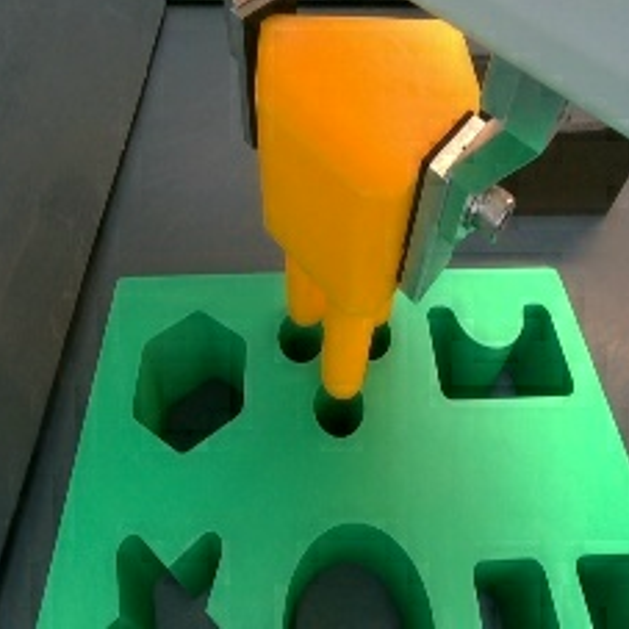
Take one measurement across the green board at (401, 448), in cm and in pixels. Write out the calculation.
Actual span ~ 22.8 cm
Edge pixels: (81, 448), (622, 448)
Span in pixels = 622 - 81 = 541 px
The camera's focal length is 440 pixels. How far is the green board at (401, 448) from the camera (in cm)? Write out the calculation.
Depth = focal length * actual span / span in pixels = 440 * 22.8 / 541 = 18.5 cm
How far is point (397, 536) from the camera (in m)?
0.165
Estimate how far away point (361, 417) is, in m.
0.194
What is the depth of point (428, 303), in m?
0.217
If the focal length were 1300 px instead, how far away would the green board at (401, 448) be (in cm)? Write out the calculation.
Depth = focal length * actual span / span in pixels = 1300 * 22.8 / 541 = 54.8 cm
